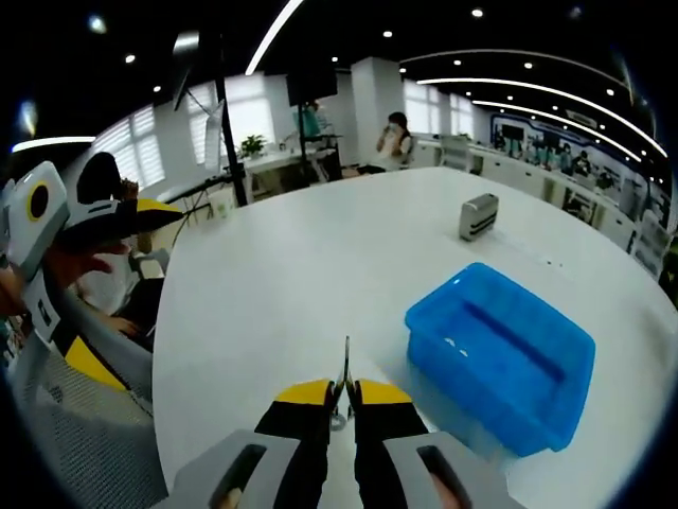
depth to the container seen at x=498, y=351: 6.7 in.
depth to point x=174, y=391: 6.1 in.
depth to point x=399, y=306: 9.4 in.
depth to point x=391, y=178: 28.7 in.
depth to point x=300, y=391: 3.3 in.
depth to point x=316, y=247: 14.2 in.
